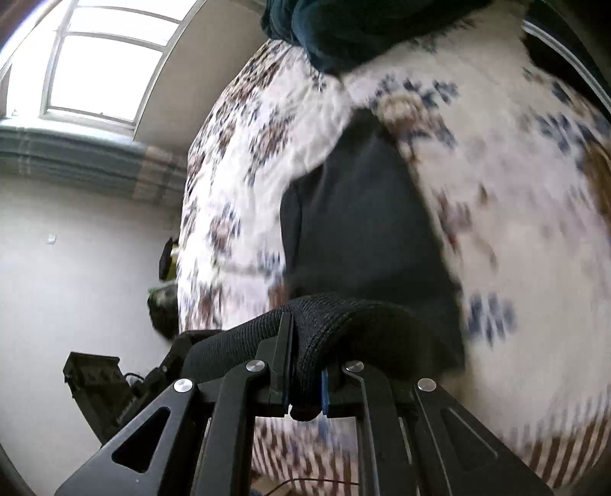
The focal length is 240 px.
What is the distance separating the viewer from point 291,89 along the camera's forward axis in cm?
61.3

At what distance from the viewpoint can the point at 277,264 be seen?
52.2cm

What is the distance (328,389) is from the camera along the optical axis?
0.224 feet

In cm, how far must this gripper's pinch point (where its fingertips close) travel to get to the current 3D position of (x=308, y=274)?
27.8

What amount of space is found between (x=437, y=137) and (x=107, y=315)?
236.8 centimetres

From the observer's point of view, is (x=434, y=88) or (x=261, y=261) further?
(x=261, y=261)

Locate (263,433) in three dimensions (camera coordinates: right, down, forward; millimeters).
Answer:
(-101, 432, 450)

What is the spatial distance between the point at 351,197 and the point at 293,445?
50.9 cm

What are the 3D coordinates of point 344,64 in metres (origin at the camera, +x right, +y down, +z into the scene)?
(0.099, -0.483, 0.431)

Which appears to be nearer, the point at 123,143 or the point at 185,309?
the point at 185,309

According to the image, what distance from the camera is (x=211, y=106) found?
1346mm

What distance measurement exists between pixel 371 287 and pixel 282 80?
77.7cm

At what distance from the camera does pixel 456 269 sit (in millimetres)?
259

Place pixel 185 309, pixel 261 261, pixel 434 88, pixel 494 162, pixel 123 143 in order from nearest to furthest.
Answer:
pixel 494 162 < pixel 434 88 < pixel 261 261 < pixel 185 309 < pixel 123 143

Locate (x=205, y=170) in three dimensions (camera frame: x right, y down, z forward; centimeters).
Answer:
(-50.0, -44.1, 105.1)

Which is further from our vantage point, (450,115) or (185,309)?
(185,309)

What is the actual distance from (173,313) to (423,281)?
182.9cm

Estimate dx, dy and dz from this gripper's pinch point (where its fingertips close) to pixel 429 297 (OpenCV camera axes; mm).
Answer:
(160, 15, 142)

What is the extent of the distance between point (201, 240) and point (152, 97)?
4.110ft

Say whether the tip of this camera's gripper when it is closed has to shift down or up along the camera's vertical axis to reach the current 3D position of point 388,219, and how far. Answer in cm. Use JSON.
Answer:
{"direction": "up", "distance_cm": 9.2}

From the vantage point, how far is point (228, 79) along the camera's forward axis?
1.17m

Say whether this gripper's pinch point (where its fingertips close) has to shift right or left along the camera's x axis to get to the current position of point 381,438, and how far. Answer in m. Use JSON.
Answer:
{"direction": "right", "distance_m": 0.019}

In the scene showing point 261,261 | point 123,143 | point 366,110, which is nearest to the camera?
point 366,110

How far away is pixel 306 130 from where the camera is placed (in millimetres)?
533

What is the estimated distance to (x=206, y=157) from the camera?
43.31 inches

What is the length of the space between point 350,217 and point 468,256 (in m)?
0.20

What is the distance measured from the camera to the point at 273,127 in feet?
2.13
